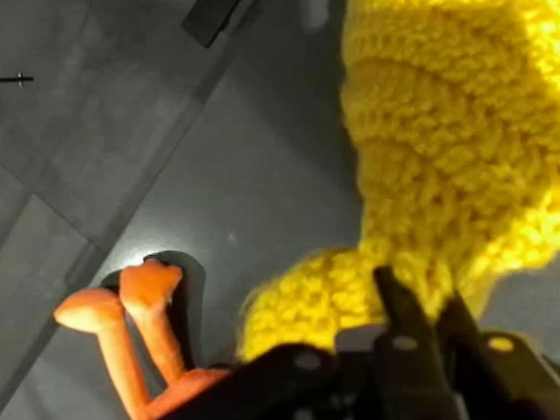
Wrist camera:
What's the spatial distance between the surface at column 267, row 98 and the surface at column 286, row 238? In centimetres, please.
7.1 cm
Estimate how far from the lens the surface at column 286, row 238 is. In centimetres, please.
35.4 cm
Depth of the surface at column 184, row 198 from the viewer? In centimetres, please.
36.9 cm
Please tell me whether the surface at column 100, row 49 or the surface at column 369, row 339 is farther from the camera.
the surface at column 100, row 49
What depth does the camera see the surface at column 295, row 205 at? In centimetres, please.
34.9 cm
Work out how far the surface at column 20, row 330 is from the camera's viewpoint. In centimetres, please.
153.8 cm
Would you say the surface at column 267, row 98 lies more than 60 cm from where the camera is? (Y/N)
N
